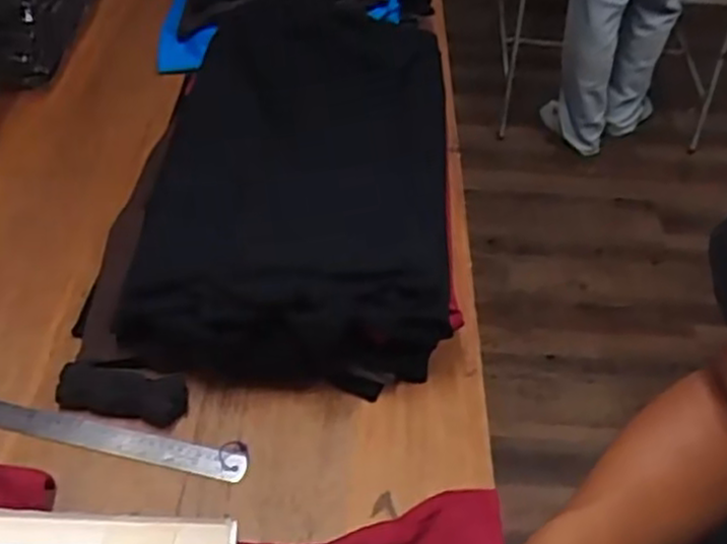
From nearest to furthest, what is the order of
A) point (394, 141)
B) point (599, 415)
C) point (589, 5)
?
point (394, 141)
point (599, 415)
point (589, 5)

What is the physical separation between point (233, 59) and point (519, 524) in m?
1.072

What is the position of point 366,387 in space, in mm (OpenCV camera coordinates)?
(3, 124, 822)

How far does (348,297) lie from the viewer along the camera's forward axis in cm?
75.8

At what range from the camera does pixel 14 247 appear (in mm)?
939

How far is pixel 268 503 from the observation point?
2.420ft

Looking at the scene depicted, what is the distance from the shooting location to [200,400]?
80.0 centimetres

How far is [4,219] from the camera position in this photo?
987 millimetres

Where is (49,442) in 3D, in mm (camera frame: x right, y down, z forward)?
(-312, 169, 765)

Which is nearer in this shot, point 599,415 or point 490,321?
point 599,415

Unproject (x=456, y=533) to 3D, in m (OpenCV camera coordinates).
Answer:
(0.086, 0.241, 0.707)

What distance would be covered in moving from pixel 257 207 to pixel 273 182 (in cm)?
6.0

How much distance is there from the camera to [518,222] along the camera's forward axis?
2122 mm

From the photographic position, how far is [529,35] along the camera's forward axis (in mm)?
2508

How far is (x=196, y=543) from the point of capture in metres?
0.546

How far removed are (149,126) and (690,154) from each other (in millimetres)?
1890

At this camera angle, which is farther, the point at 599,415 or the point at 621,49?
the point at 621,49

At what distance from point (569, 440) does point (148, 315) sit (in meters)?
1.190

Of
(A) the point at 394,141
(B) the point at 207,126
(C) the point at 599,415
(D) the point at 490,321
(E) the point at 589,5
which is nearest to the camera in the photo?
(B) the point at 207,126

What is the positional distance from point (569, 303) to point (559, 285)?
55mm

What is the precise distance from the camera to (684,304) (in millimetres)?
1966

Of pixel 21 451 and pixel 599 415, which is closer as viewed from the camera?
pixel 21 451

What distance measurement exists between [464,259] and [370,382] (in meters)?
0.218
